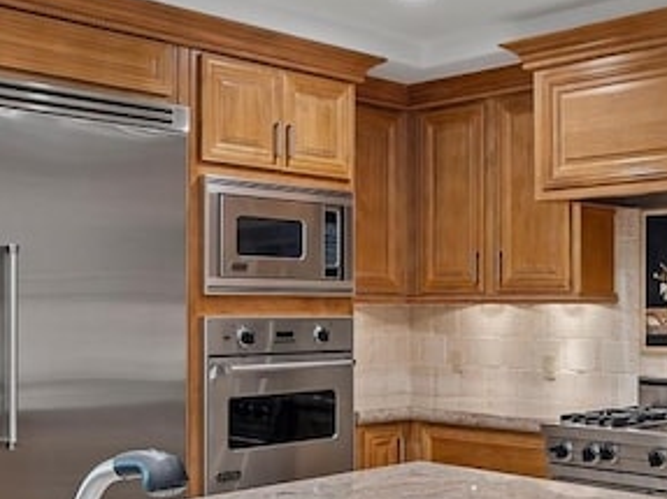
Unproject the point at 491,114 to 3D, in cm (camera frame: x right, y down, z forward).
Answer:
(74, -63, 483)

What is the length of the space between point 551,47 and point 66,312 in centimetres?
210

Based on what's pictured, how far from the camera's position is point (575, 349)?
15.6 ft

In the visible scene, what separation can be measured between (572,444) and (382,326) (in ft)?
5.53

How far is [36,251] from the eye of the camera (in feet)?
11.6

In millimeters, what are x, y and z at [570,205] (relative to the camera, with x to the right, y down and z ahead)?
(1036, -196, 4459)

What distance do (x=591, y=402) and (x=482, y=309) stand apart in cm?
81

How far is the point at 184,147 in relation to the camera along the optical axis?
13.0ft

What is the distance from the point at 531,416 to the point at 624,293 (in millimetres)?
698

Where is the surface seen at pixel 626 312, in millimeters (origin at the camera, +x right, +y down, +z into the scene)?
(1316, 279, 4530)

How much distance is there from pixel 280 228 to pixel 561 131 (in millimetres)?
1198

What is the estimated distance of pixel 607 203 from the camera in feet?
13.9

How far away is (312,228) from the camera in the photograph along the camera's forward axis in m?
4.36

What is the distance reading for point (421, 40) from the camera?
4.84 metres

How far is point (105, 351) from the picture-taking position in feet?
12.1

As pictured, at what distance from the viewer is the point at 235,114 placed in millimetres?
4152

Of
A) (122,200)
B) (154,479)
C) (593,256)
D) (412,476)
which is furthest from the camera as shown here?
(593,256)

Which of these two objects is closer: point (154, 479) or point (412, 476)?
point (154, 479)

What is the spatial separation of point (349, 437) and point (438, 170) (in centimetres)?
144

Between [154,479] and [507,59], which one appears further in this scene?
[507,59]

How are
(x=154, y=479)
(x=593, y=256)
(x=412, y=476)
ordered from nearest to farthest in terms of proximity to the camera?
(x=154, y=479) → (x=412, y=476) → (x=593, y=256)

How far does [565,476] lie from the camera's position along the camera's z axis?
3.91 m
